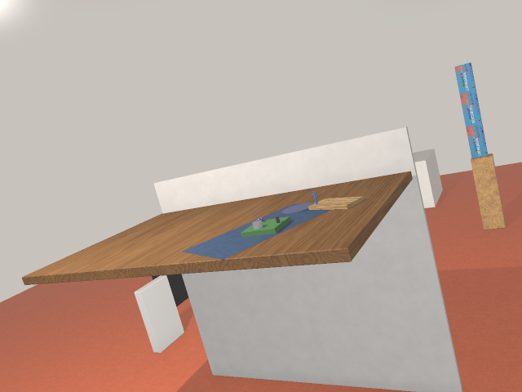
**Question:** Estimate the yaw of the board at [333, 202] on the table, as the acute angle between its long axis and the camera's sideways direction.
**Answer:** 49°

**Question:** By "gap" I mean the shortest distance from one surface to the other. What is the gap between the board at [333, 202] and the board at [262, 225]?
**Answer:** 9.7 centimeters

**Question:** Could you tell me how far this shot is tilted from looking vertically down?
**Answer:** 81°

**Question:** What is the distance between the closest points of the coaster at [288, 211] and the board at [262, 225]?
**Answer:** 7.9 centimeters

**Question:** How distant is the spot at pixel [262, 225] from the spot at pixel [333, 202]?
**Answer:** 22.8 centimeters

